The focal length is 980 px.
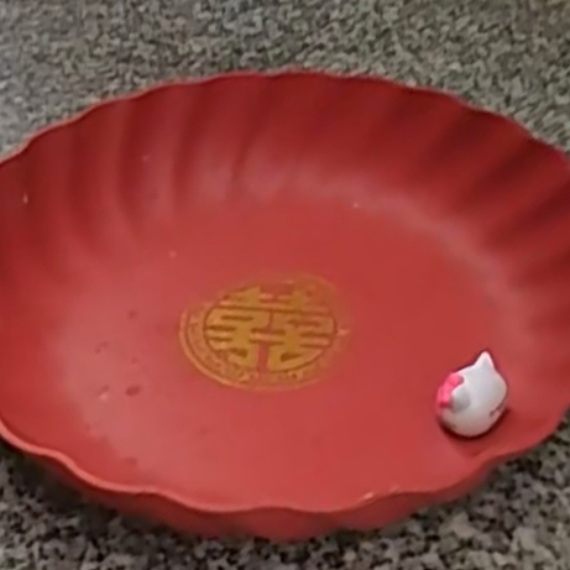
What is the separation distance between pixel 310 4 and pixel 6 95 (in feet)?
0.673

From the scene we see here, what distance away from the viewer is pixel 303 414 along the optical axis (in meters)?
0.354

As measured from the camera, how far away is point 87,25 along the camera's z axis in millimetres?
614

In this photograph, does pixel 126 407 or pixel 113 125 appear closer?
pixel 126 407

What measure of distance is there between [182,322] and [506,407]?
0.130 meters

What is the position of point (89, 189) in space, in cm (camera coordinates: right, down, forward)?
(-8.7, -4.2, 43.2)

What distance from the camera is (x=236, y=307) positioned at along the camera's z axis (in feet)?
1.303

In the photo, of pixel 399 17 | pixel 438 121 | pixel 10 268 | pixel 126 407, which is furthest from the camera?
pixel 399 17

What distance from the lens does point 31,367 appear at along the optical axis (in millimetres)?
371

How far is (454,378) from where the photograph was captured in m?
0.337

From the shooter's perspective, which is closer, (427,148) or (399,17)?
(427,148)

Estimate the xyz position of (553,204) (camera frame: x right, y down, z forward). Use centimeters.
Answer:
(10.4, -3.1, 39.1)

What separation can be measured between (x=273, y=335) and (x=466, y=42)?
27.6cm

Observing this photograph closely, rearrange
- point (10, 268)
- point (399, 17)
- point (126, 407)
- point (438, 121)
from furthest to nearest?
point (399, 17) → point (438, 121) → point (10, 268) → point (126, 407)

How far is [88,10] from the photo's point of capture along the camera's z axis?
63.6 cm

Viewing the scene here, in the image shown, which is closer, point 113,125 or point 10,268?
point 10,268

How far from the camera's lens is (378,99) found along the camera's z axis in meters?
0.444

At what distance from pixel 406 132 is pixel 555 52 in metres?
0.168

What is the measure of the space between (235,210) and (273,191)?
2.0cm

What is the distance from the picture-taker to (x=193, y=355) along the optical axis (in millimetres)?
377

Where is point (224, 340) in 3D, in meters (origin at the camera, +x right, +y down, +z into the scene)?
(-0.024, 0.022, 0.383)

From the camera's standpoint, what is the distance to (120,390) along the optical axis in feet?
1.188

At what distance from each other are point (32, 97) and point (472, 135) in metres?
0.258
